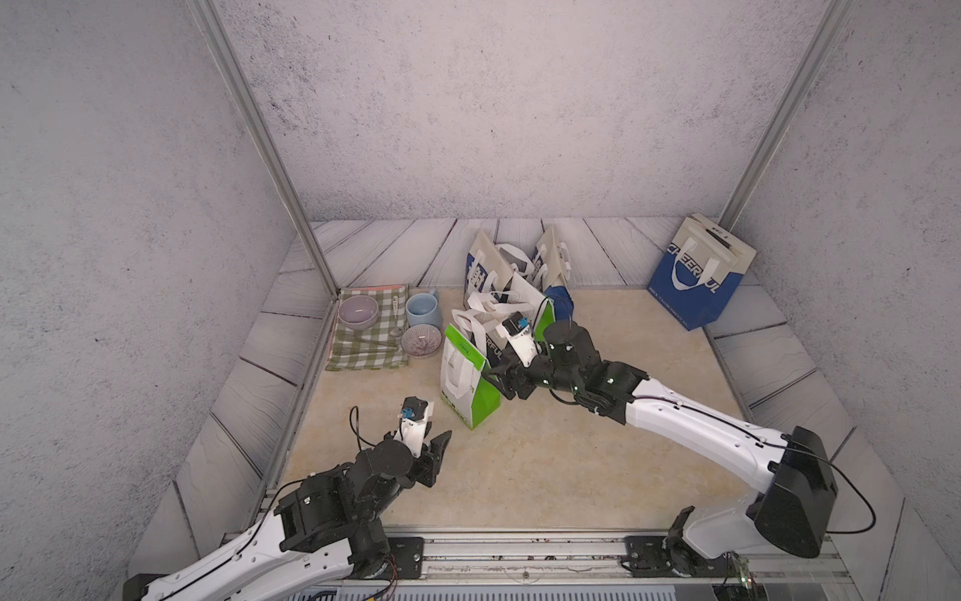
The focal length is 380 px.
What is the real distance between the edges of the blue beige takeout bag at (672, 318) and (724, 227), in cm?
29.0
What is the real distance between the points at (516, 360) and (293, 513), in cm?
39.1
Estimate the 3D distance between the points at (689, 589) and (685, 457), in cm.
26.4
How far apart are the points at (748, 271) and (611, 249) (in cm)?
36.1
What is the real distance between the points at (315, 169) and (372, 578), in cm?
93.3
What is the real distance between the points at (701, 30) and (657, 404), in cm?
75.0
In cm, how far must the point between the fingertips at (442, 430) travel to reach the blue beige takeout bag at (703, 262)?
79.6
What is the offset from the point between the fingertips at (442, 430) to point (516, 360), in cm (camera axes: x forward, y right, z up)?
-4.8, 13.6, 13.8
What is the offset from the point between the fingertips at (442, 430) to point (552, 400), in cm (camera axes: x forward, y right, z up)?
-1.7, 20.3, 6.1
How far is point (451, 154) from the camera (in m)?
0.940
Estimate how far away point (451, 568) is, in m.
0.737
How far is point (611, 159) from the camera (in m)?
0.955
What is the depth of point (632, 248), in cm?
116.2
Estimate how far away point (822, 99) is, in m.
0.772
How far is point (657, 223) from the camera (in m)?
1.093
